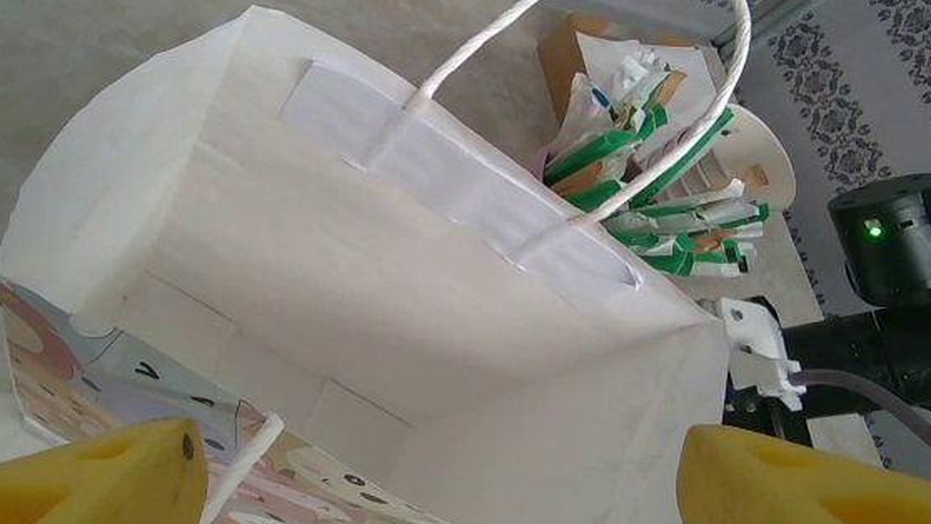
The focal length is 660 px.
The sideways direction that takes the gripper away from the white strip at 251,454 is right.
From the camera's view, relative to the white strip, the gift bag at 442,387 is on the right.
toward the gift bag at 442,387, the camera-relative depth direction for the white strip: farther
